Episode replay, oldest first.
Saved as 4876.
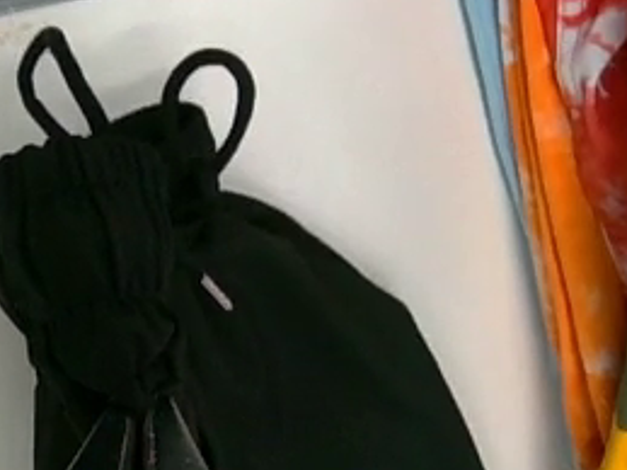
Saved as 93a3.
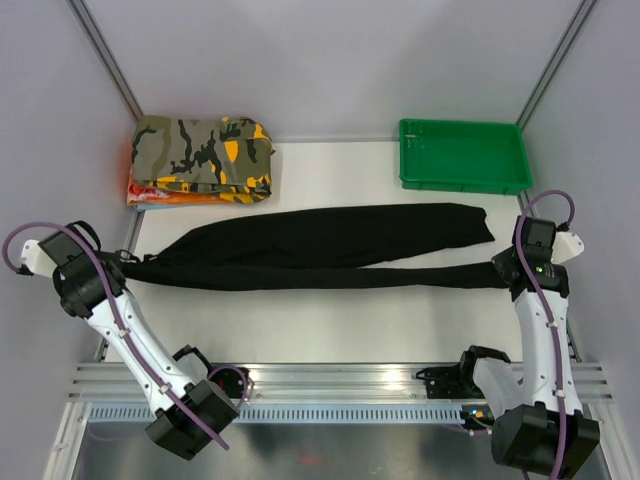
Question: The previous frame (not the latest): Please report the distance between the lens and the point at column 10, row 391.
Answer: 35.3cm

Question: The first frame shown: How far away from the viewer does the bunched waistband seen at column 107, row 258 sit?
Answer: 30.4cm

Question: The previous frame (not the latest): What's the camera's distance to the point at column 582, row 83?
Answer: 44.5cm

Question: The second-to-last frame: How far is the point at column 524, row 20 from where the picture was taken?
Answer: 45.3cm

